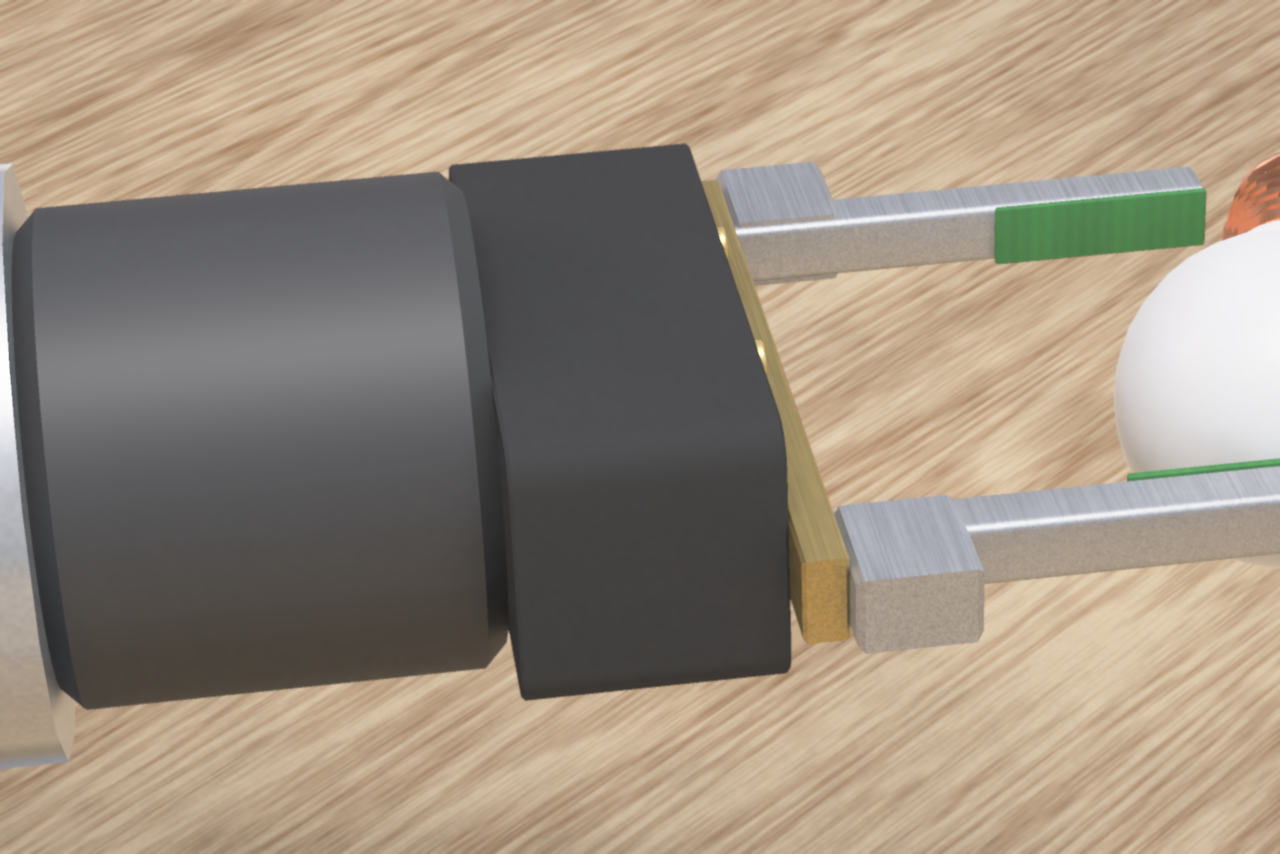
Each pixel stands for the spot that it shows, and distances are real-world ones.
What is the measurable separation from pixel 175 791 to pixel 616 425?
0.237m

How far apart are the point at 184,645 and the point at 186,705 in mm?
219

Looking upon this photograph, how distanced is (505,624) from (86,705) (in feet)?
0.185

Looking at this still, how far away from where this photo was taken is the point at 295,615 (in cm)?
46.5

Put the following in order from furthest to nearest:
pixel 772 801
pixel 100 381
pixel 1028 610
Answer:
pixel 1028 610 → pixel 772 801 → pixel 100 381

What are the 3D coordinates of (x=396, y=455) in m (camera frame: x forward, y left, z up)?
(0.458, 0.031, -0.004)

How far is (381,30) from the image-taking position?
0.898 metres

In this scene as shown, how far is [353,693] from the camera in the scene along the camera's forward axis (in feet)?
2.255

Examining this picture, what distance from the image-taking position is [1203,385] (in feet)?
1.542

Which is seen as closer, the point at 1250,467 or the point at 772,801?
the point at 1250,467

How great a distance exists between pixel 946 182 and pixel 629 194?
349 mm

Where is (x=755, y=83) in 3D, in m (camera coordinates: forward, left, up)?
(0.883, -0.028, 0.084)

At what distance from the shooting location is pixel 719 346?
467 mm

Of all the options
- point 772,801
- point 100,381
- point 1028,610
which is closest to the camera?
point 100,381

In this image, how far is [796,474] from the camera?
46.4 cm

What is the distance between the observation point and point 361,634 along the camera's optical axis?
470 millimetres

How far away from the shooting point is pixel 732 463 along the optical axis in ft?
1.471

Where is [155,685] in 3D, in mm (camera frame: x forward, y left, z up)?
(474, 63, -34)

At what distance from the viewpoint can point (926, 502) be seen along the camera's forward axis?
458 millimetres

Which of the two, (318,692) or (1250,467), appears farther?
(318,692)

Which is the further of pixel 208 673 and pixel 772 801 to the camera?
pixel 772 801

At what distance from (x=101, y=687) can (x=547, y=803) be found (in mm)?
202

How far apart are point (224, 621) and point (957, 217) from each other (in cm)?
13.3
